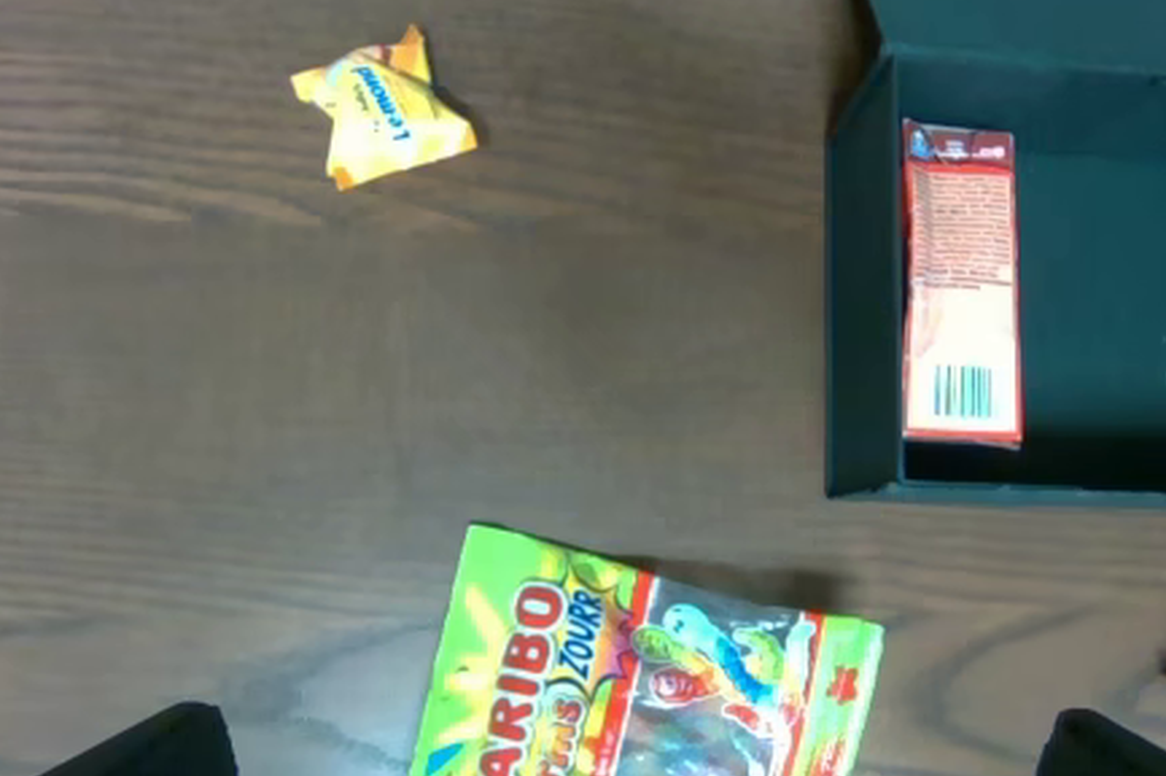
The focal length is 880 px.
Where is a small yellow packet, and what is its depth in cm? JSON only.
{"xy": [402, 130], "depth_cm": 38.0}
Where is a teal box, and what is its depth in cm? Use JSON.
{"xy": [1135, 60], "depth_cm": 37.1}
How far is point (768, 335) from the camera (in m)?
0.421
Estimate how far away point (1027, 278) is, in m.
0.435
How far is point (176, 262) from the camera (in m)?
0.401
